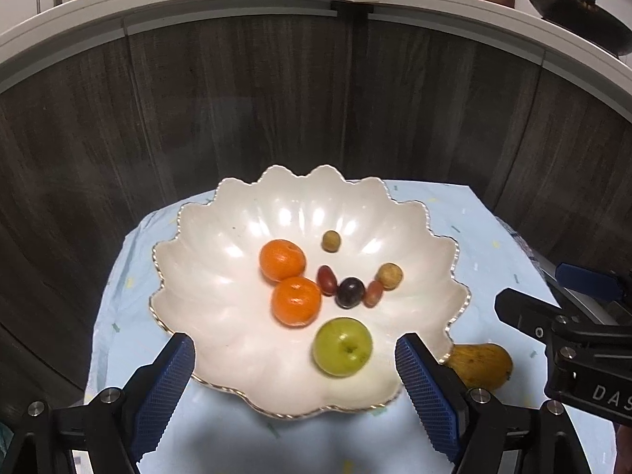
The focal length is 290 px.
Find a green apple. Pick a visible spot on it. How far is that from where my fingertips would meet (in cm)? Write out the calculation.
Where the fingertips would meet: pixel (293, 333), depth ~ 13.1 cm
Green apple: pixel (341, 349), depth ~ 20.7 cm
Ahead = object depth - fingertip depth = 20.7 - 13.1 = 7.6 cm
Right of the fingertips ~ 3.5 cm
Down from the fingertips ~ 3.3 cm
Total distance = sqrt(ahead**2 + right**2 + down**2) = sqrt(7.6**2 + 3.5**2 + 3.3**2) = 9.0 cm
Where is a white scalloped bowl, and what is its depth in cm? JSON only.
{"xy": [215, 294], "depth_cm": 28.1}
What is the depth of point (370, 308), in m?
0.278
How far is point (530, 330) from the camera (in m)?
0.100
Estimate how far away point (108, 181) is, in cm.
35.7
